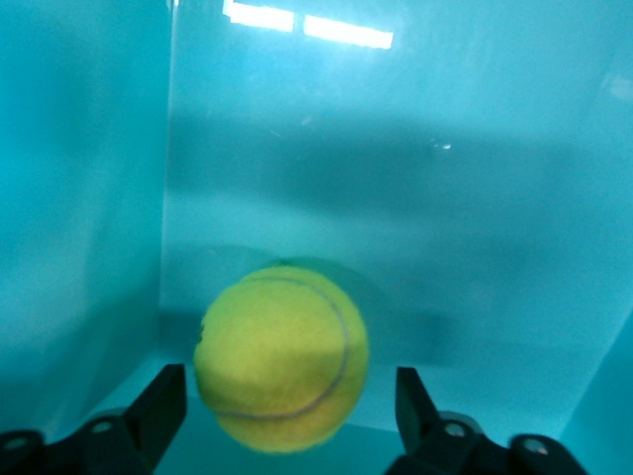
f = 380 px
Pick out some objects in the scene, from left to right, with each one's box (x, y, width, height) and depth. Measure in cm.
- blue plastic bin: [0, 0, 633, 475]; 15.7 cm
- yellow tennis ball: [194, 266, 175, 187]; 14.0 cm

